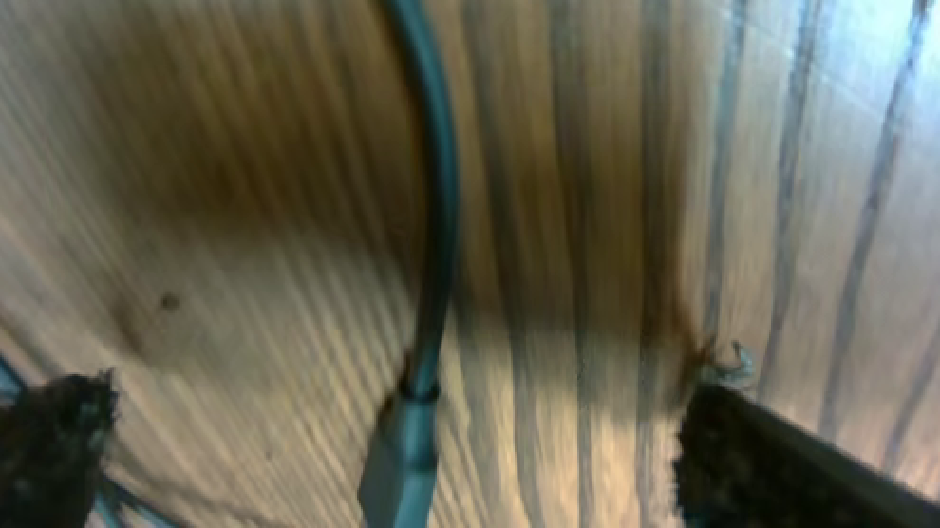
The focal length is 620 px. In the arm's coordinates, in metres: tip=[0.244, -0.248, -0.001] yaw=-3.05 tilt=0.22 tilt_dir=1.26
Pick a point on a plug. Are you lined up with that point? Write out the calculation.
Plug: at (399, 464)
Spot straight below the gripper: (402, 379)
Error right in the picture ≈ -0.001 m
Error up in the picture ≈ -0.020 m
Picture right, in the arm's axes = (cos(yaw), sin(yaw)) = (cos(-3.05), sin(-3.05)) = (-0.996, -0.091)
Picture up, in the arm's axes = (-sin(yaw), cos(yaw)) = (0.091, -0.996)
Move = error right · picture right + error up · picture up = -0.001 · (-0.996, -0.091) + (-0.020) · (0.091, -0.996) = (-0.001, 0.020) m
New position = tip + move = (0.244, -0.248) + (-0.001, 0.020) = (0.243, -0.228) m
Length of the move = √((-0.001)² + 0.020²) = 0.02002 m
Lined up (within 0.02 m)? 0.02002 ≥ 0.02, so no
